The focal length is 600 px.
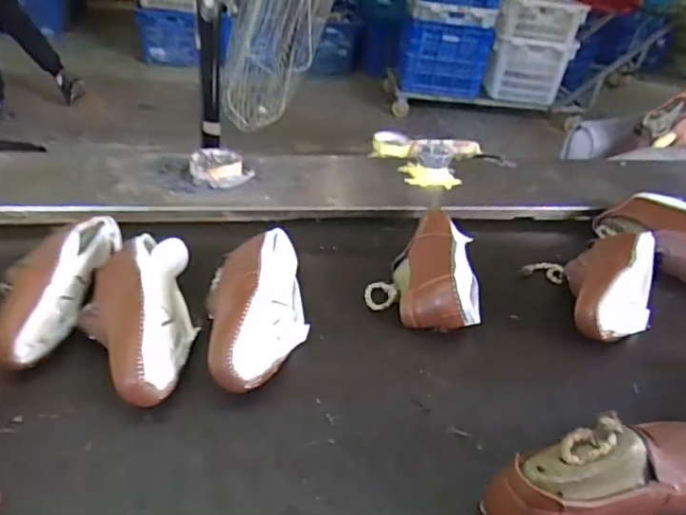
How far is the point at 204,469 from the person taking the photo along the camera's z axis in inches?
20.82

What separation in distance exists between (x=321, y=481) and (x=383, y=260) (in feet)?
1.38

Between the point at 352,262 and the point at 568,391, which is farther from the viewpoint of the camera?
the point at 352,262

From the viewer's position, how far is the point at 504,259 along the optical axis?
92.6 cm

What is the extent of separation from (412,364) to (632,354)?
0.29 metres

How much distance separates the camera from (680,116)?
1.50m

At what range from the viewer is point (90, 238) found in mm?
725

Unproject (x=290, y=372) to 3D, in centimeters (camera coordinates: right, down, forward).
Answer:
(-5.7, 12.5, 65.2)

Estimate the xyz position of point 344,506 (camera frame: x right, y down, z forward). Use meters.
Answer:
(0.001, 0.214, 0.516)

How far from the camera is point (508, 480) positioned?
498 mm

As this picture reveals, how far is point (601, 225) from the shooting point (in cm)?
101.6

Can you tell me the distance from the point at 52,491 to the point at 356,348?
34.2 centimetres

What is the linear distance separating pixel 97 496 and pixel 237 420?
0.478 feet

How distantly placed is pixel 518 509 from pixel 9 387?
1.623 feet

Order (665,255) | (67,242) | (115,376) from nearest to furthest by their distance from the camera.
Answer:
1. (115,376)
2. (67,242)
3. (665,255)

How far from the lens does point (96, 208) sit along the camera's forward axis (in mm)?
854

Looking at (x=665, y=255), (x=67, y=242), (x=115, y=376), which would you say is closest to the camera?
(x=115, y=376)

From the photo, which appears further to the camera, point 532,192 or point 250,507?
point 532,192

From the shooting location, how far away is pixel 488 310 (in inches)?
32.39

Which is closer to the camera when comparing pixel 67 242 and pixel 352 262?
pixel 67 242

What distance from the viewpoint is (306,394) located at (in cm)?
62.8

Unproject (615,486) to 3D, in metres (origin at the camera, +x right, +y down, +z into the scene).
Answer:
(0.215, 0.181, 0.488)

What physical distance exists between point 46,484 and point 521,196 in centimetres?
85.6
